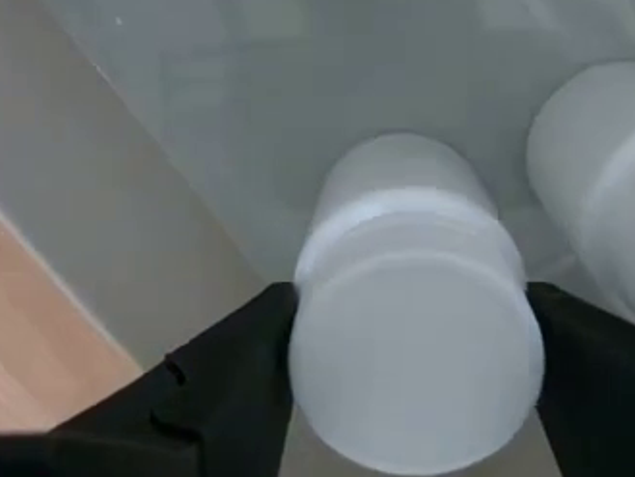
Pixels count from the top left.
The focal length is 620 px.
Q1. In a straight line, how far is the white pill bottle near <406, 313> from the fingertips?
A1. 1.2 in

